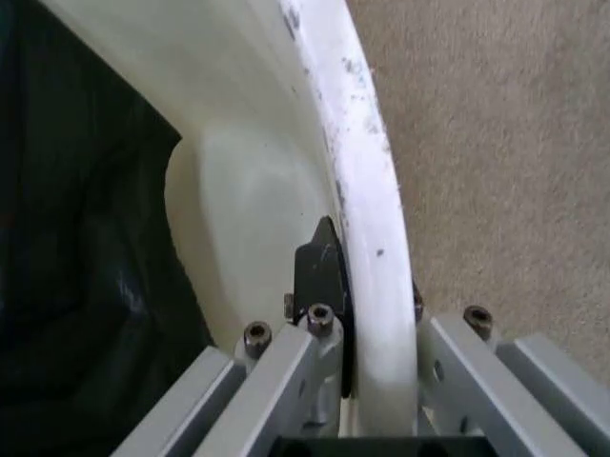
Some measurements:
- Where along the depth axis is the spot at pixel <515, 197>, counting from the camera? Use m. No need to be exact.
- About 0.33 m.
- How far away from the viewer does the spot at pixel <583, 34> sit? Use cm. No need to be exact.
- Estimated at 32 cm.
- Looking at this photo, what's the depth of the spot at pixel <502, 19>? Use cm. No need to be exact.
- Close to 32 cm.
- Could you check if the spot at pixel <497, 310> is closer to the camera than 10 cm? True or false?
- false
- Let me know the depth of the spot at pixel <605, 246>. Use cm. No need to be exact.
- 32 cm.
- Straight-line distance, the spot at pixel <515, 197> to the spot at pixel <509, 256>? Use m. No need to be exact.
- Roughly 0.05 m.
